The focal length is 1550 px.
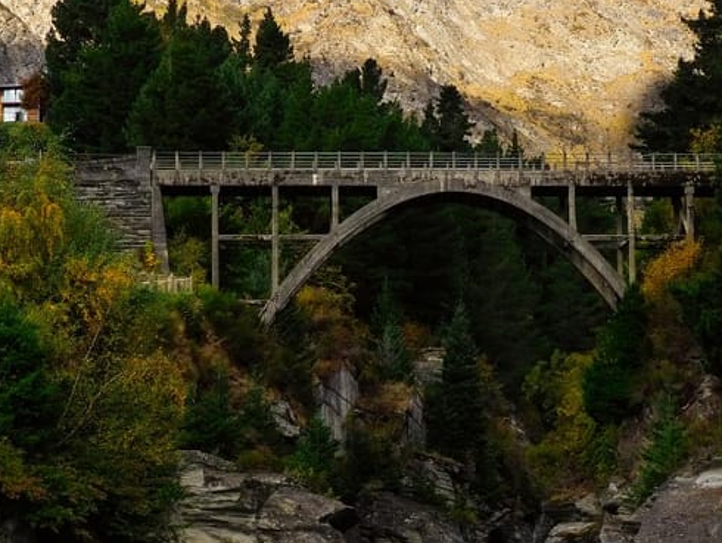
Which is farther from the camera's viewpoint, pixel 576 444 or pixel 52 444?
pixel 576 444

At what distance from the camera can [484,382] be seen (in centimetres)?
7114

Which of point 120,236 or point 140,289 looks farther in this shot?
point 120,236

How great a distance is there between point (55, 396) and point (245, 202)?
53488 millimetres

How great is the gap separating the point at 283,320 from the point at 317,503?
23484 millimetres

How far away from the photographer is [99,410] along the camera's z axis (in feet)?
66.7

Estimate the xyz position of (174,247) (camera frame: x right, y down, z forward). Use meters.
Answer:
(-7.42, -0.97, 61.75)

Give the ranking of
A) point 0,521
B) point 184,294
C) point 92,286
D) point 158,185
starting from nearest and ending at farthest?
point 0,521, point 92,286, point 184,294, point 158,185

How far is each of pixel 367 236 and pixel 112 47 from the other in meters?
17.4

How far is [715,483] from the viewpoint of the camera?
35568 millimetres

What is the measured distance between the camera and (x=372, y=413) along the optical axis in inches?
2494

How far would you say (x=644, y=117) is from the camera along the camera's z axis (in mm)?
77902

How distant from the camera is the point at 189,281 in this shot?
53502 millimetres

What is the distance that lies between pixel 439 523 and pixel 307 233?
12643 mm

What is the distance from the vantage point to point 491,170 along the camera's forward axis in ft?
203

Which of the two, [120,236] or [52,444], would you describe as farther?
[120,236]

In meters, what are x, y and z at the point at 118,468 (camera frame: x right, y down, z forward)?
(-3.17, 2.58, 20.29)

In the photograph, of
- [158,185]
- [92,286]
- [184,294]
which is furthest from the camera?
[158,185]

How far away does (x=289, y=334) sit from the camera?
59879 millimetres

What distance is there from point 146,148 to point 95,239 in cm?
3022

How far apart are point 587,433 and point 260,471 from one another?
961 inches

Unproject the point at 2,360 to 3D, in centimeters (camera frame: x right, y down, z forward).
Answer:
(-450, 112, 1947)

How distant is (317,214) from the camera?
233ft
